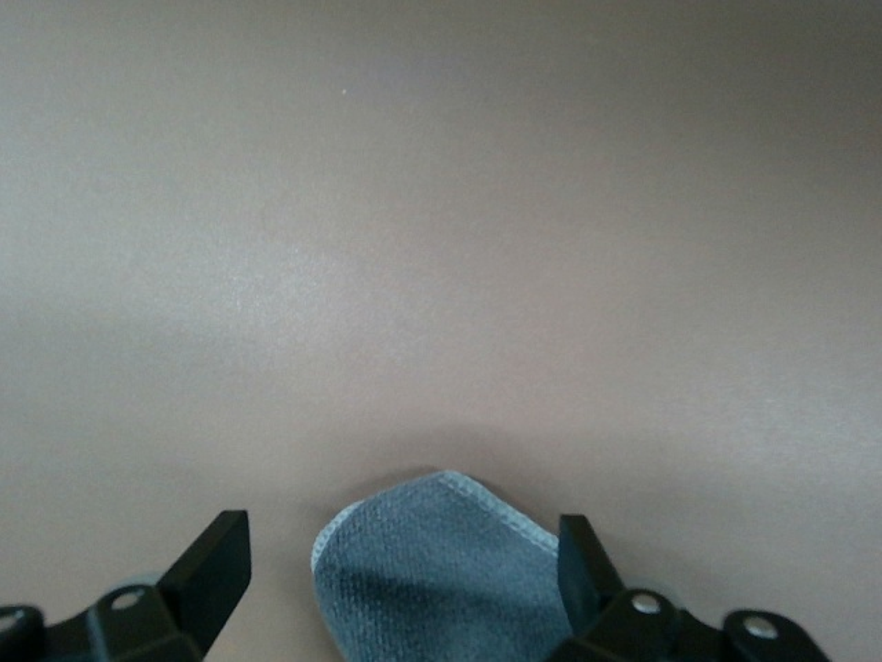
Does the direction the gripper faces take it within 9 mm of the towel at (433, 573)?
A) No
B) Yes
A) No
